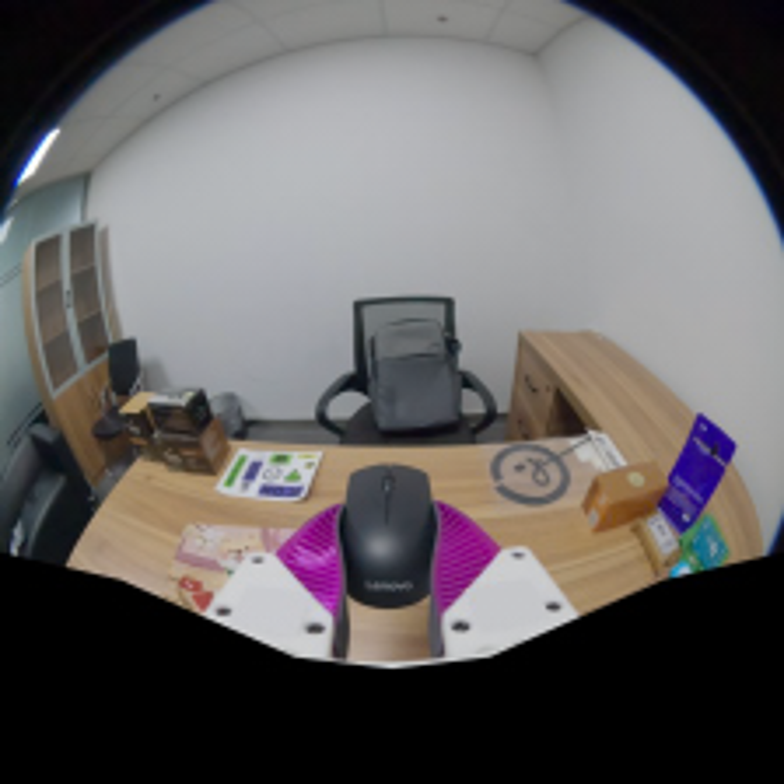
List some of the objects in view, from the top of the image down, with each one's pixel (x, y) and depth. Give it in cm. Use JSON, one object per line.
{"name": "black office chair", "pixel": [369, 313], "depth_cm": 124.4}
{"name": "gray backpack", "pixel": [414, 383], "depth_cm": 111.6}
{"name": "wooden cabinet", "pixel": [540, 407], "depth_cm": 104.1}
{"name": "gray trash bin", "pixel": [229, 411], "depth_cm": 181.4}
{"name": "brown cardboard box", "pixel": [190, 453], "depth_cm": 51.5}
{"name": "white sticker sheet", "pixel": [250, 474], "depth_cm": 55.4}
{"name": "brown cardboard box", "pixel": [614, 498], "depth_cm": 34.4}

